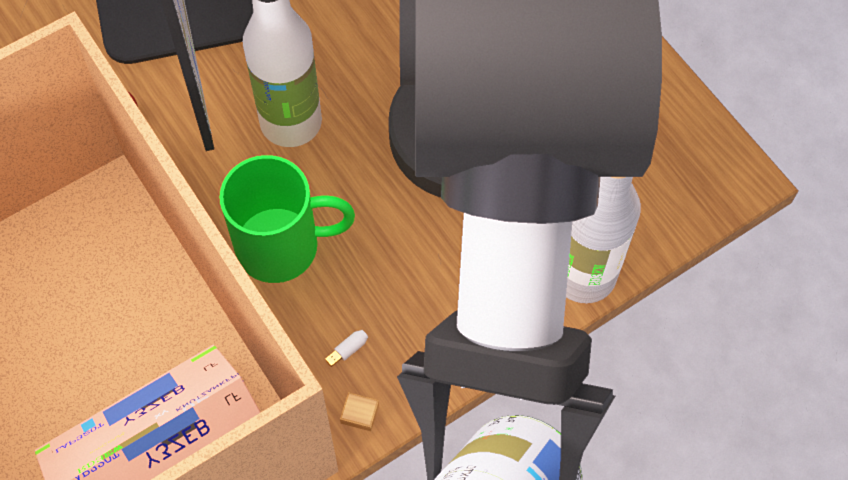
For this image, determine the depth of the mug at pixel column 271, row 207.
approx. 48.2 inches
How far back from the lens is the point at column 65, row 394?
approx. 45.3 inches
Straight-line distance, the block at pixel column 359, row 411 to the point at column 28, row 426?
approx. 11.3 inches
How far is the plug at pixel column 347, row 347 from where the picture was taken?
approx. 45.8 inches
Work out how far the point at column 28, row 426 is from the camera's viewpoint.
approx. 44.9 inches
